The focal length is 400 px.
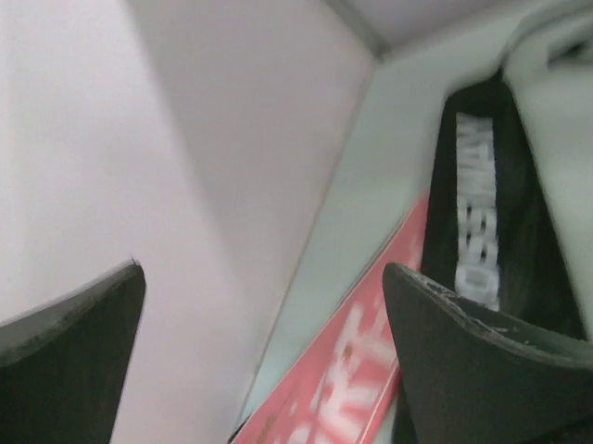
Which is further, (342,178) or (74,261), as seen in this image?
(342,178)

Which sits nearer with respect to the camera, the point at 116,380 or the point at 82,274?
the point at 116,380

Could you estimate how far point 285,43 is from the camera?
0.853m

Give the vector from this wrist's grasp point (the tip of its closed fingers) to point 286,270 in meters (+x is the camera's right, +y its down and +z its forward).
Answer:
(-0.010, 0.086, 0.701)

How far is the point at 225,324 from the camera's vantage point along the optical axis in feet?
2.495

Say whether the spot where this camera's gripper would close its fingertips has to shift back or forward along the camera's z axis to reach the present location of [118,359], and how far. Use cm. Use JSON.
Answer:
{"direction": "back", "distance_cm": 3.4}

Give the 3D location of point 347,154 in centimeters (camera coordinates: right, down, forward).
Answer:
(10.9, -14.6, 87.4)

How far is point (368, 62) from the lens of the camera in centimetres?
100.7

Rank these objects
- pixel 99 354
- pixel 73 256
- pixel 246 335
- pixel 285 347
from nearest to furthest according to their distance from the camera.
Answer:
pixel 99 354
pixel 73 256
pixel 285 347
pixel 246 335

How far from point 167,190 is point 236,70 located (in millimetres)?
281

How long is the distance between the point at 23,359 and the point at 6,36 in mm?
669

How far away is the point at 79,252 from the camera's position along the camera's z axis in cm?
60.2

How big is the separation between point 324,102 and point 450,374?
34.80 inches

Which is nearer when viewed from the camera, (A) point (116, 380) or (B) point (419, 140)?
(A) point (116, 380)

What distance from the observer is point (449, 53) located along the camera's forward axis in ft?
2.632

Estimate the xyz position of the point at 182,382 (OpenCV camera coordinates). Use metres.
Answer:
(-0.207, 0.292, 0.707)

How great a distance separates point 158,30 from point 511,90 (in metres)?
0.595

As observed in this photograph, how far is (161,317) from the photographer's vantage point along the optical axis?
2.241 ft

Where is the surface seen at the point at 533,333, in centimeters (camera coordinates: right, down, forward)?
(4.9, 2.3, 8.6)

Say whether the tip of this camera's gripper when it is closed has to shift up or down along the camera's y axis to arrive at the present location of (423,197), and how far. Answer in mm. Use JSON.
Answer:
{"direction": "up", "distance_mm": 57}

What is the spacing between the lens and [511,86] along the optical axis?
651 millimetres

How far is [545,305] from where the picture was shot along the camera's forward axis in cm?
45.4

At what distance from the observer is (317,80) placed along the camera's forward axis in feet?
2.976

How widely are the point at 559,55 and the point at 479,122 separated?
0.145 m

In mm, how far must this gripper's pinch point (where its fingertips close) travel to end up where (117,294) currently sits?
54

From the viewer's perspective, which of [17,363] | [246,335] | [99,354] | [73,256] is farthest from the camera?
[246,335]

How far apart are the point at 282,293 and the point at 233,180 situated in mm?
250
